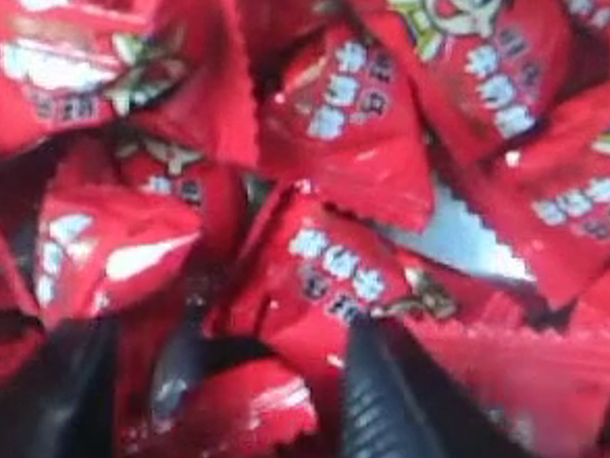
> Estimate depth: point (446, 382).
1: 103 mm
2: 186 mm
1
> In this picture, how far from the camera is the crumpled candy seen at (232, 394)?
1: 131 mm
2: 185 mm
1
> Camera-to-point (100, 263) range?
1: 129 mm
2: 65 mm
3: 33 mm
4: 16 mm
1
> Please tell me the depth of the candies seen at (113, 59) as seen from the camera.
1: 120 mm
2: 64 mm
1
> Using depth, how far is the candies seen at (113, 59) from the crumpled candy seen at (232, 394)?
1: 206 mm
2: 44 mm
3: 442 mm
4: 96 mm
2
> Give me the depth of point (48, 36).
1: 185 mm
2: 81 mm
3: 54 mm
4: 123 mm
4
